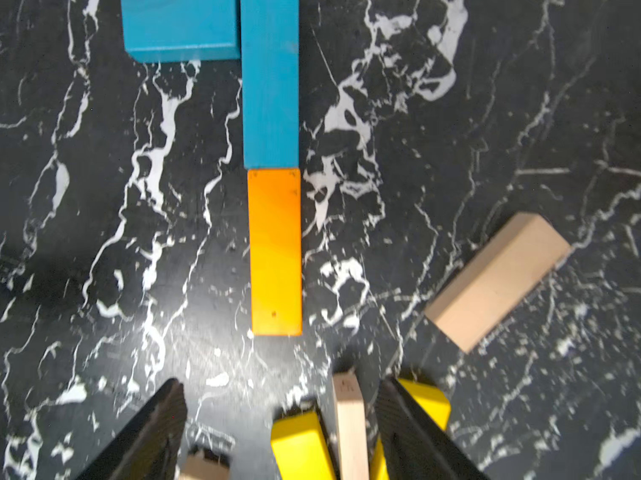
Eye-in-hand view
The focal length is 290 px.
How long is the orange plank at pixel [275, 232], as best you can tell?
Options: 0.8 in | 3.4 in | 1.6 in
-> 3.4 in
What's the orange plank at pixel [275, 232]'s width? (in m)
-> 0.028 m
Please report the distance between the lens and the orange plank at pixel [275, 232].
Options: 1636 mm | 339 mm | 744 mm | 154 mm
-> 154 mm
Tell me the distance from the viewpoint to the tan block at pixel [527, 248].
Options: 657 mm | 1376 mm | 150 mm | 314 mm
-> 150 mm
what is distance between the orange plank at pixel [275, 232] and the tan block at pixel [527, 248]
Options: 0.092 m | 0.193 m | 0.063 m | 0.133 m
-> 0.133 m
